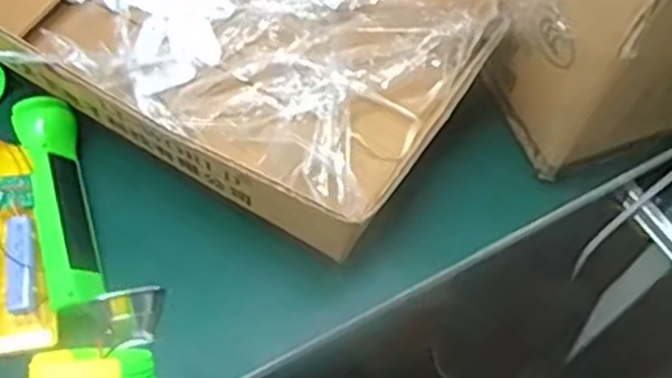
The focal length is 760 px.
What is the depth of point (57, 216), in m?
0.513
